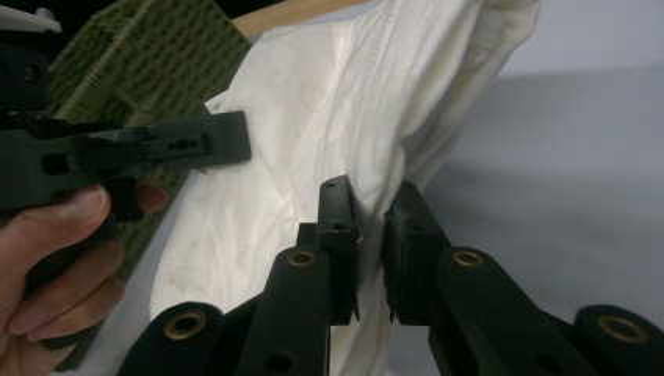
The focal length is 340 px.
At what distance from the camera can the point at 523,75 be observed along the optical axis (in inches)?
8.03

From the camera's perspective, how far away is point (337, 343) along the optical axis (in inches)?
3.63

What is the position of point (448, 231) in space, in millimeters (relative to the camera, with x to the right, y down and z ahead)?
(63, 23, 182)

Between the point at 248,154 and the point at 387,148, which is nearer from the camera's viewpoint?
the point at 387,148

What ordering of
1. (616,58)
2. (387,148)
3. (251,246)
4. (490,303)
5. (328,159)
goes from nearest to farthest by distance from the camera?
(490,303) < (387,148) < (328,159) < (251,246) < (616,58)

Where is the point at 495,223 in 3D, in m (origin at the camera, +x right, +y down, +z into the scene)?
(0.083, 0.018, 0.171)

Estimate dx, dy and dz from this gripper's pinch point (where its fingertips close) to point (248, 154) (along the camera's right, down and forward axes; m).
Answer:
(-0.048, -0.022, 0.049)

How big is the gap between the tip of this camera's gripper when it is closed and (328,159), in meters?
0.02

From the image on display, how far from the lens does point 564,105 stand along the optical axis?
0.596ft

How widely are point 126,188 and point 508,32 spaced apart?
0.18 metres

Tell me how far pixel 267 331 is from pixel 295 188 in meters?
0.09

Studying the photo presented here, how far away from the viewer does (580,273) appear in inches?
5.63

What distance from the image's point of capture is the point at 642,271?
5.22 inches

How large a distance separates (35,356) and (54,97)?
0.43m

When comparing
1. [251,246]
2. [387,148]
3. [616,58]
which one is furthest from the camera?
[616,58]

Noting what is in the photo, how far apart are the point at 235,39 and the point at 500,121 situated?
313 millimetres

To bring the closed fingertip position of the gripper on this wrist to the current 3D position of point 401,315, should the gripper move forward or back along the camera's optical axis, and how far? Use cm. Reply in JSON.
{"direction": "back", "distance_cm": 3.3}

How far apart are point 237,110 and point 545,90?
6.70 inches

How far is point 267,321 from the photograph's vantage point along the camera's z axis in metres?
0.05

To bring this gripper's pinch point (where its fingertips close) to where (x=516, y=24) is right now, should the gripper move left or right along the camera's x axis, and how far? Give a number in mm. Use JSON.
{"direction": "right", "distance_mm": 46}

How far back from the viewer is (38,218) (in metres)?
0.14

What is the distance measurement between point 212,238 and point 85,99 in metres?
0.21

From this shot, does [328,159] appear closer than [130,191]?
Yes

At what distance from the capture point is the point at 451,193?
19.2 centimetres

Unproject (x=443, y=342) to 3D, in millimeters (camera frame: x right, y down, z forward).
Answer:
(22, 31, 67)

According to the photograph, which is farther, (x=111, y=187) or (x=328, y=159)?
(x=111, y=187)

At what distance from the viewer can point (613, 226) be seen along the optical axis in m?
0.14
